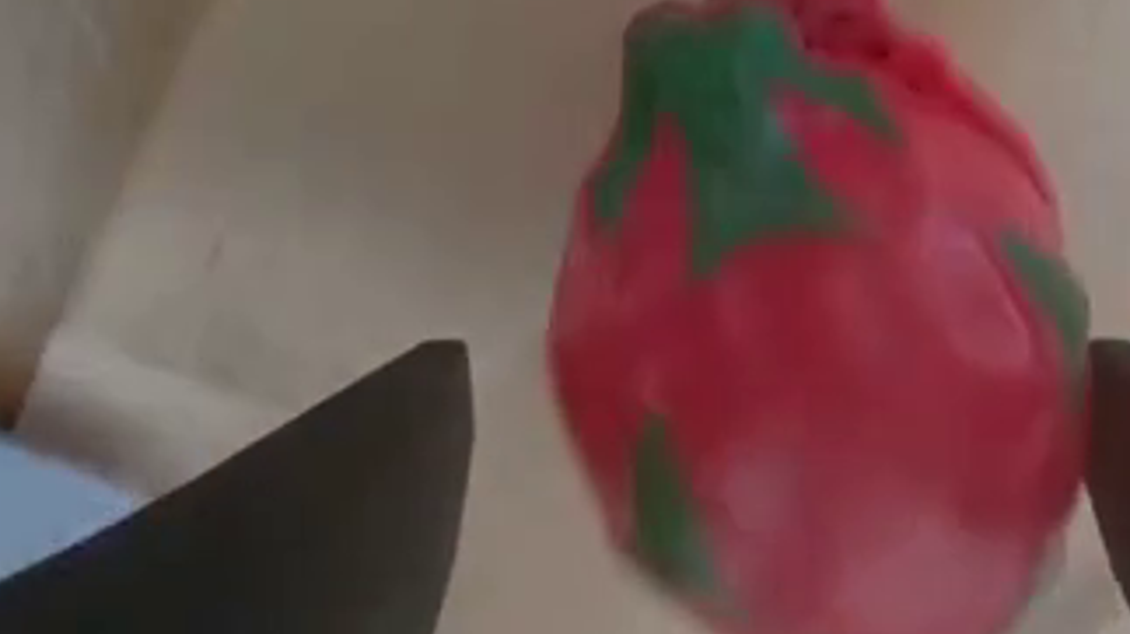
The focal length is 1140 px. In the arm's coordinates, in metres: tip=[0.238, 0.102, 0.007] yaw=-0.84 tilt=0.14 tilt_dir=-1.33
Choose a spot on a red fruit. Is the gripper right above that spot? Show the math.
Red fruit: at (820, 362)
Where the gripper would land: (793, 375)
Error right in the picture ≈ -0.003 m
Error up in the picture ≈ 0.016 m
Picture right, in the arm's axes = (cos(yaw), sin(yaw)) = (cos(-0.84), sin(-0.84)) = (0.667, -0.745)
Picture up, in the arm's axes = (-sin(yaw), cos(yaw)) = (0.745, 0.667)
Move = error right × picture right + error up × picture up = -0.003 × (0.667, -0.745) + 0.016 × (0.745, 0.667) = (0.010, 0.013) m
Target = tip + move = (0.238, 0.102) + (0.010, 0.013) = (0.248, 0.115) m
Length of the move = √(0.010² + 0.013²) = 0.016 m
Lined up (within 0.02 m)? 0.016 < 0.02, so yes
